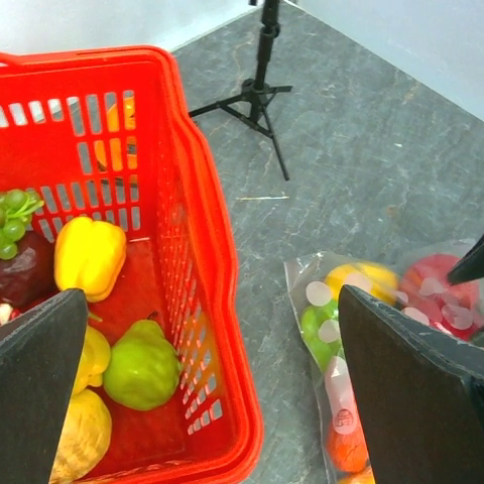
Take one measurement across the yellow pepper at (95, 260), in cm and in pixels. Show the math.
Actual size ≈ 7.1 cm
Edge pixels: (56, 244), (120, 270)
Size in pixels = √((120 - 56)² + (270 - 244)²) = 69 px
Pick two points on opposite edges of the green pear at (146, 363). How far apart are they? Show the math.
Actual size ≈ 8.2 cm
Edge pixels: (131, 409), (159, 324)
Size in pixels = √((159 - 131)² + (409 - 324)²) = 89 px
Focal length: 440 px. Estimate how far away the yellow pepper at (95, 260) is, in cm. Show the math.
Distance from the camera = focal length × actual size / size in pixels = 440 × 7.1 / 69 = 45.3 cm
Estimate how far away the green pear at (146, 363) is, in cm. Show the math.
Distance from the camera = focal length × actual size / size in pixels = 440 × 8.2 / 89 = 40.5 cm
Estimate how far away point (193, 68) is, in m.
0.707
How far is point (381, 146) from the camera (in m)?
0.636
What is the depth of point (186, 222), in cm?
29.2
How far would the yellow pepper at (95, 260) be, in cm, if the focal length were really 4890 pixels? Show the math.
Distance from the camera = focal length × actual size / size in pixels = 4890 × 7.1 / 69 = 503.2 cm
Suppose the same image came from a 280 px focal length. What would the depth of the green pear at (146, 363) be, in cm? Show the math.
Distance from the camera = focal length × actual size / size in pixels = 280 × 8.2 / 89 = 25.8 cm
